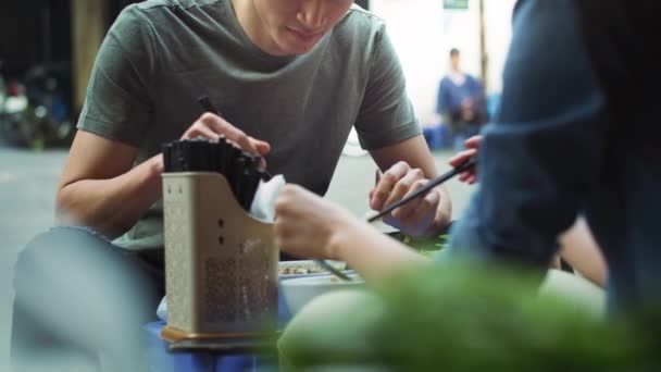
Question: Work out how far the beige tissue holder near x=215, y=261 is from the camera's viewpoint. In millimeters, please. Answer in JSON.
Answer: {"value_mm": 1912}

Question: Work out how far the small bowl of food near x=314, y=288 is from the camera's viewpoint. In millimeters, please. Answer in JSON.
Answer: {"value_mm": 1884}

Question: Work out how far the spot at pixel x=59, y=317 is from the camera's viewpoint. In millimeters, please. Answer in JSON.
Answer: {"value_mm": 2272}

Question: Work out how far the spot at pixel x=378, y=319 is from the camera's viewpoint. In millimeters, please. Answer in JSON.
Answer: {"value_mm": 918}

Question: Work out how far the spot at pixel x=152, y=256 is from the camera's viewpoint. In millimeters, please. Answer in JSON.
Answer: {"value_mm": 2471}

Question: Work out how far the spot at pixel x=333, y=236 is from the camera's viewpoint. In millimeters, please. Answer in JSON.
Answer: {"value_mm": 1641}

